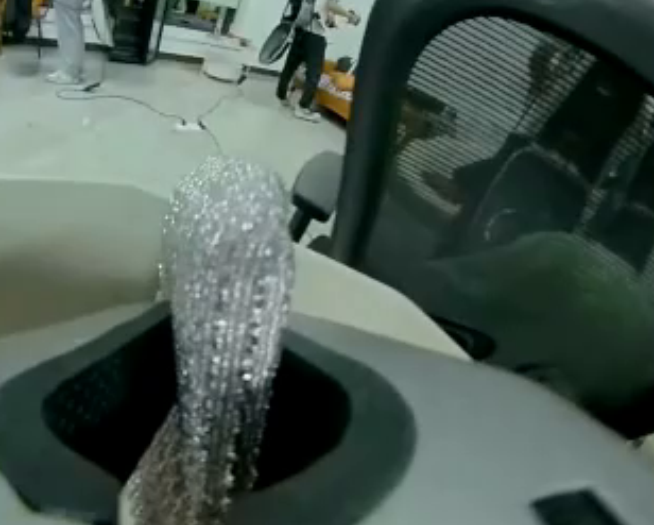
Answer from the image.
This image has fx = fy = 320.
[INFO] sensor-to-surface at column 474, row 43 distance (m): 0.14
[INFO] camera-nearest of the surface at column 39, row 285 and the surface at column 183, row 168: surface at column 39, row 285
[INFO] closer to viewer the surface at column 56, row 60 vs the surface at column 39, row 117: surface at column 39, row 117
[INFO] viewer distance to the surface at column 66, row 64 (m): 1.51
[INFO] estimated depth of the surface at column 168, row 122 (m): 1.85
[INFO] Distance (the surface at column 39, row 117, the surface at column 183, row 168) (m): 1.01
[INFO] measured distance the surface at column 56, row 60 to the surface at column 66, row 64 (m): 0.62
